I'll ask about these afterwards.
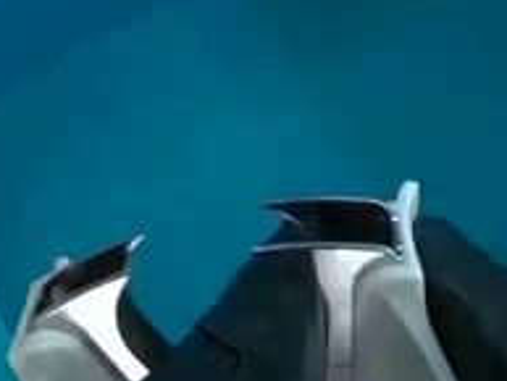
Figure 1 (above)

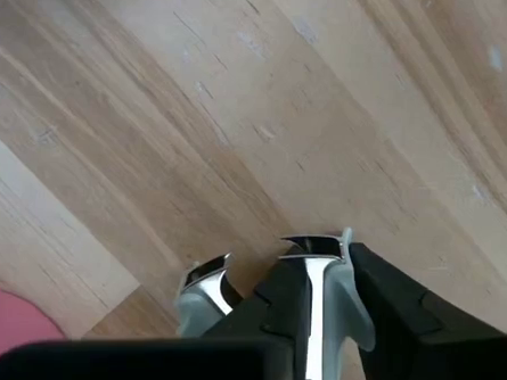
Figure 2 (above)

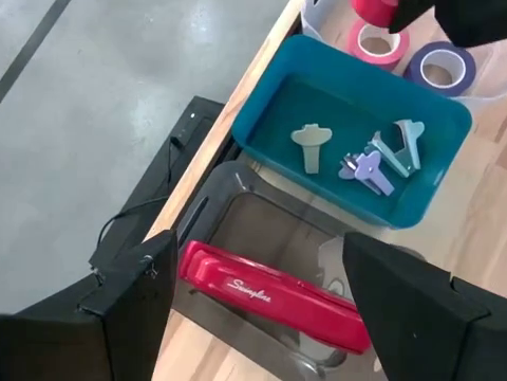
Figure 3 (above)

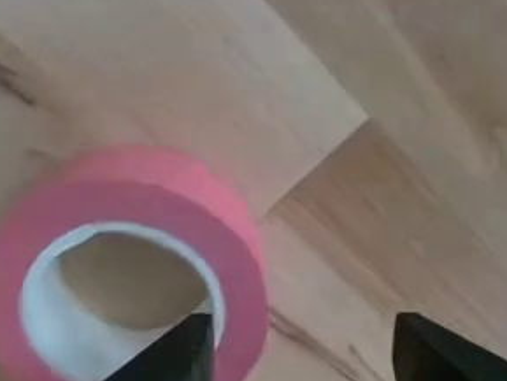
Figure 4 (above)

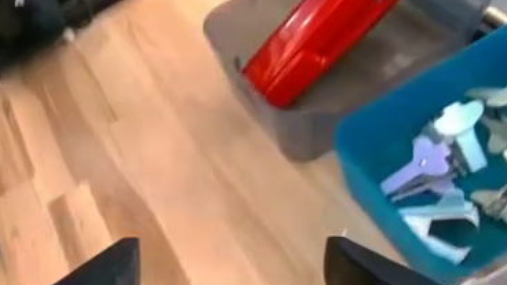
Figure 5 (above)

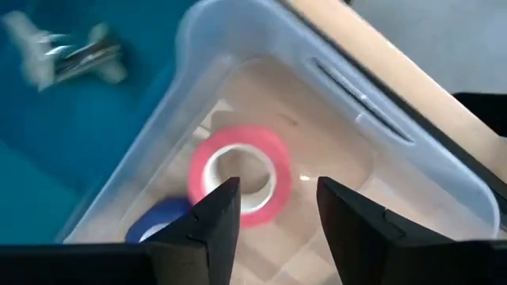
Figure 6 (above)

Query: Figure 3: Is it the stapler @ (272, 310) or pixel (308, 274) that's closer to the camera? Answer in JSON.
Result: {"answer": "stapler @ (272, 310)"}
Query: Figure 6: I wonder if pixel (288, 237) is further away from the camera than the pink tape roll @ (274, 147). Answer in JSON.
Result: {"answer": true}
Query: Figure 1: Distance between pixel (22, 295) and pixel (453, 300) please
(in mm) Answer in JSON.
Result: {"answer_mm": 148}
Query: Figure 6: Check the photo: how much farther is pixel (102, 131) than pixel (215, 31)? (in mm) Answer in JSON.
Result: {"answer_mm": 26}
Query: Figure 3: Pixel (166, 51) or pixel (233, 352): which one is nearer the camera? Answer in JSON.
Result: {"answer": "pixel (233, 352)"}
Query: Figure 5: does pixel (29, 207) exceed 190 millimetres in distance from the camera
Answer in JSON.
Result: {"answer": true}
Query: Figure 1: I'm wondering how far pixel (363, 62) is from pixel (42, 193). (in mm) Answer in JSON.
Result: {"answer_mm": 85}
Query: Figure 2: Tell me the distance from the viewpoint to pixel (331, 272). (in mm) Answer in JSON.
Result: {"answer_mm": 91}
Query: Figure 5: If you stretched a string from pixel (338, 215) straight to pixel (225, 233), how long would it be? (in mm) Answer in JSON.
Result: {"answer_mm": 91}
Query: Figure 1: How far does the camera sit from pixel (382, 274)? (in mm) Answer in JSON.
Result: {"answer_mm": 88}
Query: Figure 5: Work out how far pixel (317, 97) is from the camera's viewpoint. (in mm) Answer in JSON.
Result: {"answer_mm": 420}
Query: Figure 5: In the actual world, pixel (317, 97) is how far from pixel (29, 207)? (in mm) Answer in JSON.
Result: {"answer_mm": 293}
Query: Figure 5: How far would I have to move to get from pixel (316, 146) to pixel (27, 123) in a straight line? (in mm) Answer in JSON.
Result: {"answer_mm": 317}
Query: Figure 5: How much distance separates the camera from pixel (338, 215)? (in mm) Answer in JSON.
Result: {"answer_mm": 357}
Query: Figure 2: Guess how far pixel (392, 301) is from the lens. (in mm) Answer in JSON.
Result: {"answer_mm": 66}
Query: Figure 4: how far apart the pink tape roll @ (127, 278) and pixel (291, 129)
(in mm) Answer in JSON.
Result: {"answer_mm": 57}
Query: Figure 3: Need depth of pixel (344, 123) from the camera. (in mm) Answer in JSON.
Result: {"answer_mm": 379}
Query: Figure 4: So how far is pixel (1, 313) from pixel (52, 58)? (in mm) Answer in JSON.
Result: {"answer_mm": 57}
